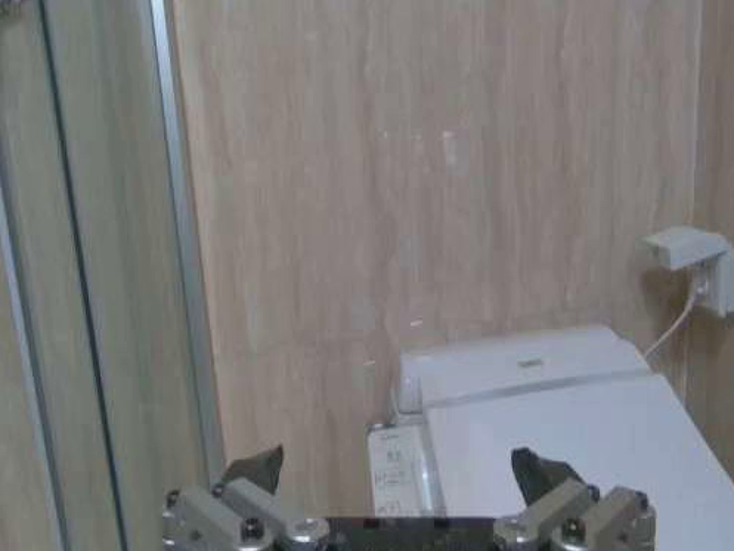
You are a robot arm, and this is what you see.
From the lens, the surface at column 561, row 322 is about 107.1 centimeters away.
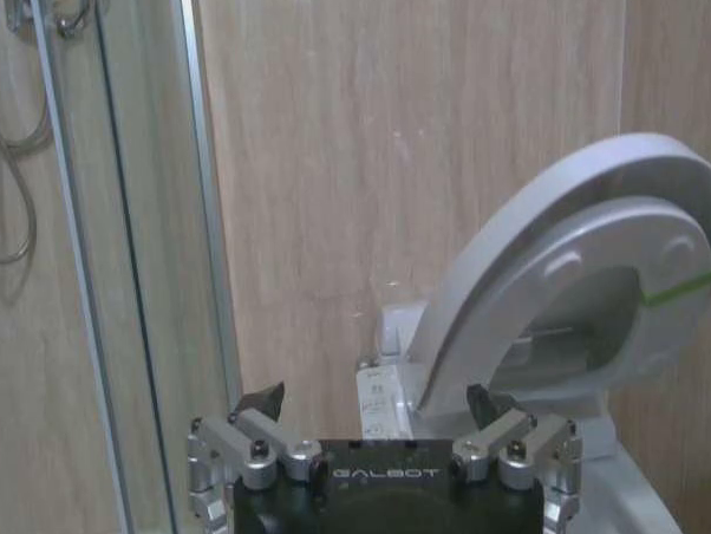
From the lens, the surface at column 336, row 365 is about 105.5 centimeters away.
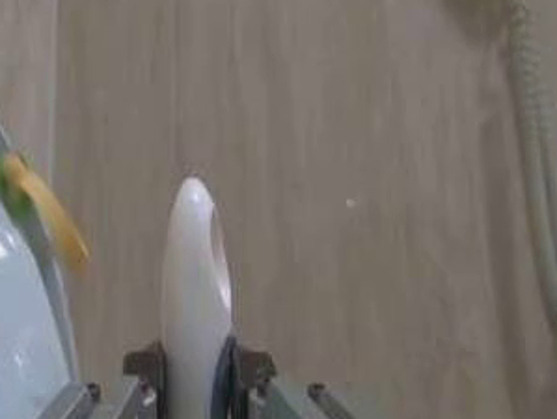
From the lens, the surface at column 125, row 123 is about 88.7 centimeters away.
